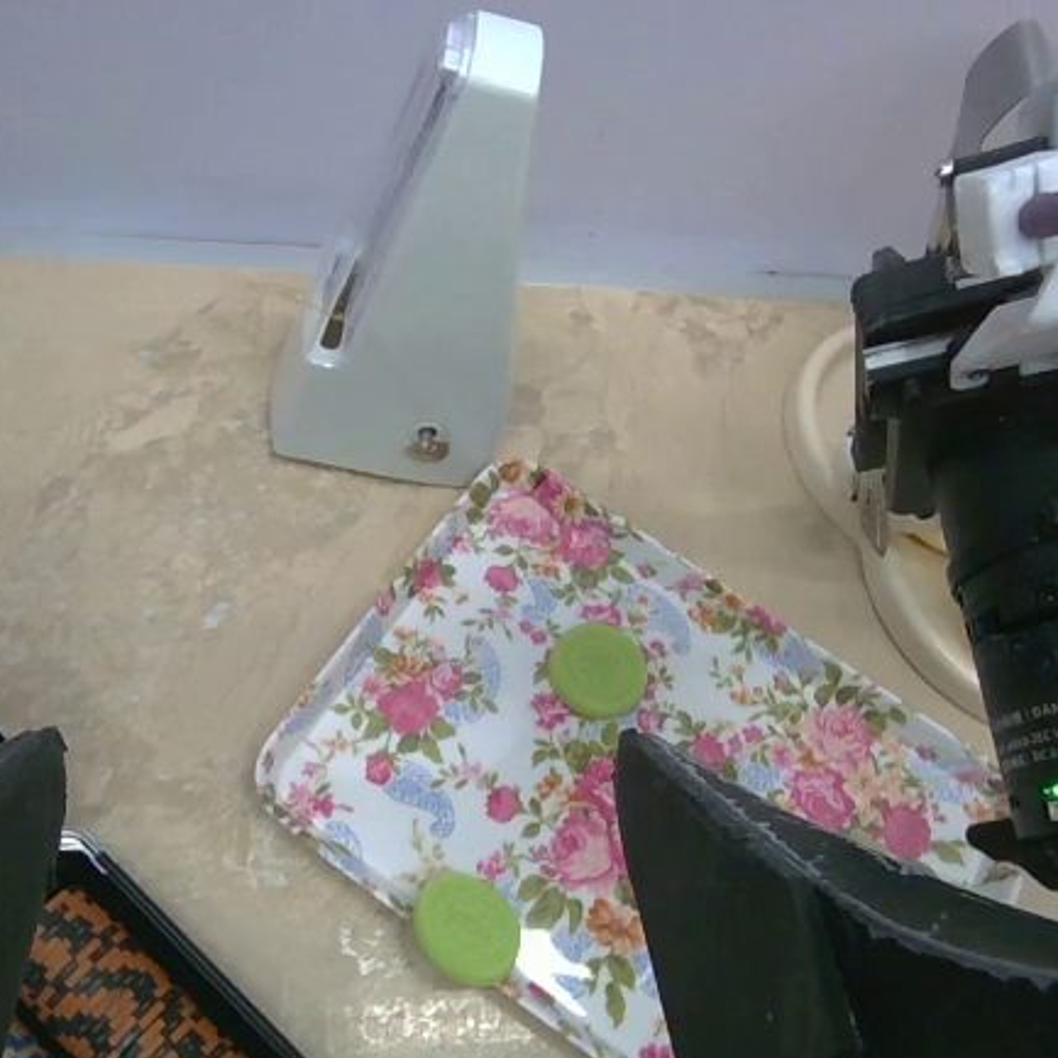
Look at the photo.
Prompt: Quick one: in the image, is the floral tray at (431, 756) down or up from the green disc at (467, 929)?
Response: up

Prompt: Is the green disc at (467, 929) over 2.8 centimetres wide? True or false?
Response: true

